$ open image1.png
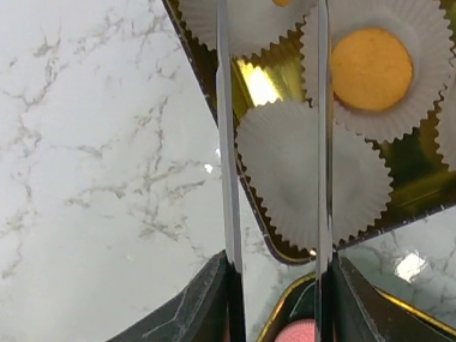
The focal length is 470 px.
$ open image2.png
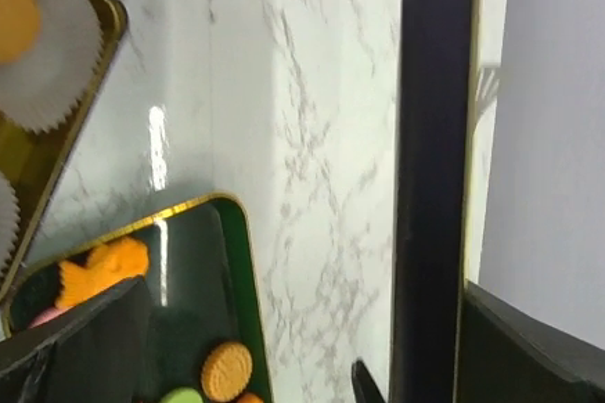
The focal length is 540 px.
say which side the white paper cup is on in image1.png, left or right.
right

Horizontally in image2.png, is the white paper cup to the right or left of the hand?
left

